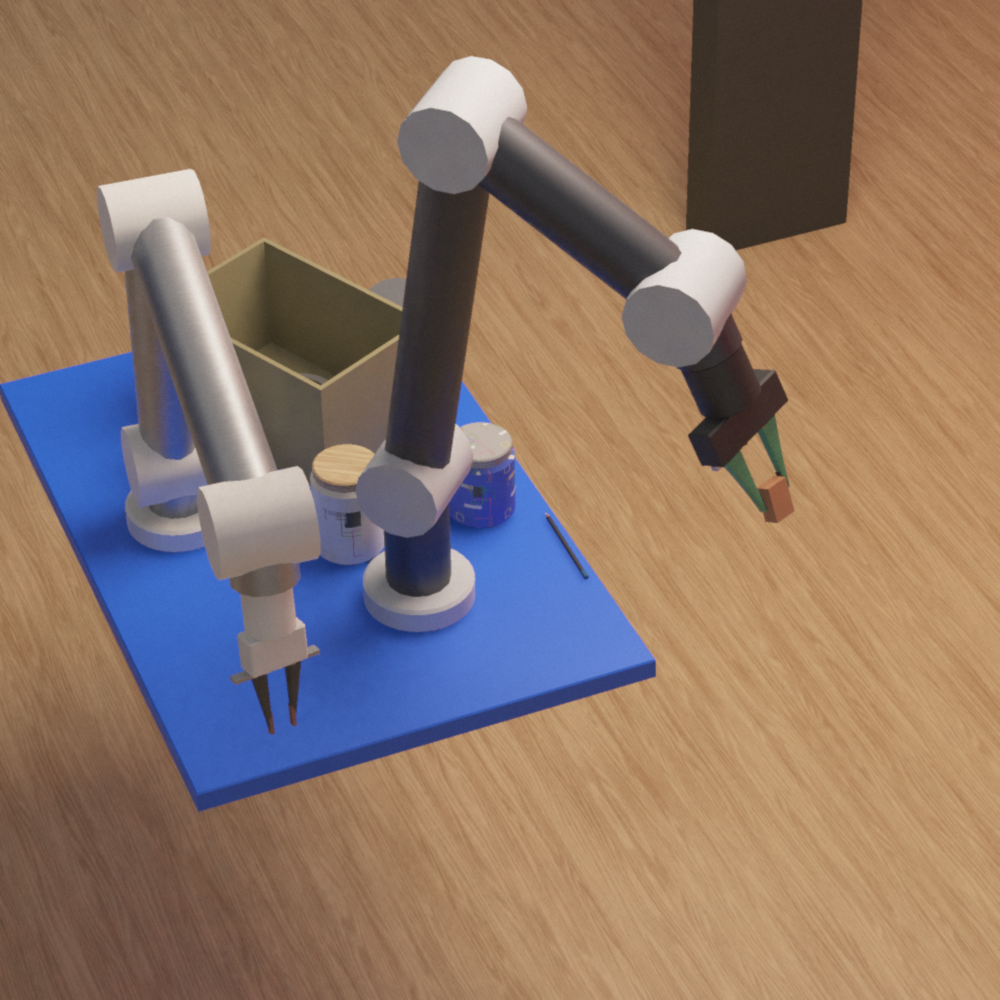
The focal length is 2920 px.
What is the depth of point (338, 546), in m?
3.649
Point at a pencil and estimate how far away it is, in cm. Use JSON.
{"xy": [567, 547], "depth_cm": 368.5}
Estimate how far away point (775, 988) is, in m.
4.074
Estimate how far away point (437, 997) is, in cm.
406.9
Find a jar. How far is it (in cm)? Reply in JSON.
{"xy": [486, 479], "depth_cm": 367.2}
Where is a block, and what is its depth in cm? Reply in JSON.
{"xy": [776, 499], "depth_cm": 330.1}
